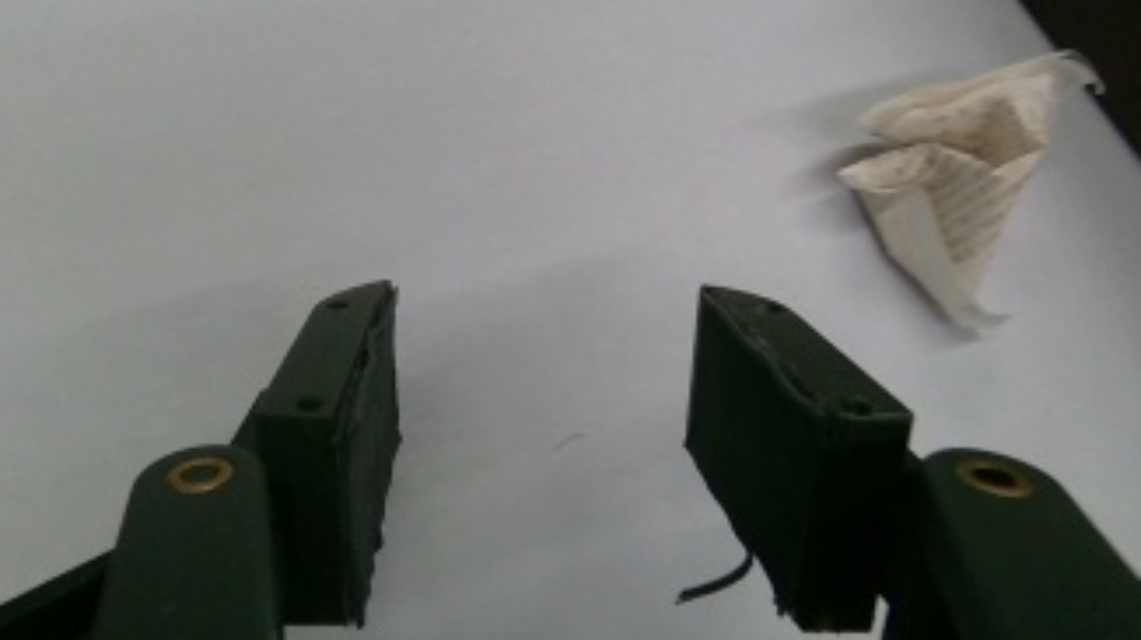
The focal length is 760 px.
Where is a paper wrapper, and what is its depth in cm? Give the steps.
Location: (939, 187)
Edge pixels: (863, 125), (1021, 191)
Apparent size = √((1021 - 863)² + (191 - 125)²) = 171 px
True size ≈ 2.9 cm
Depth = focal length · true size / apparent size = 760 · 2.9 / 171 = 12.9 cm
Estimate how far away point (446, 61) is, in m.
0.148
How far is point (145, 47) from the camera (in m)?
0.140
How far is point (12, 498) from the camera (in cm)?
11.1
